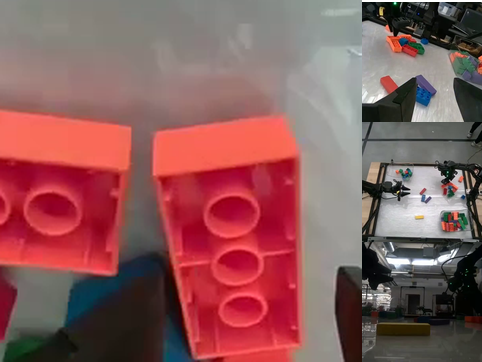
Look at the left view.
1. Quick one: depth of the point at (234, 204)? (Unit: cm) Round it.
12 cm
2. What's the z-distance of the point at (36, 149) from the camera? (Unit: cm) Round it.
11 cm
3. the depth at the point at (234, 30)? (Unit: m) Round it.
0.12 m
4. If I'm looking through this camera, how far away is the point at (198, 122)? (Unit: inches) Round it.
5 in
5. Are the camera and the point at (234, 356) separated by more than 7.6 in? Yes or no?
no
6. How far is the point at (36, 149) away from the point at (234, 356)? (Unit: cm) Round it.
8 cm
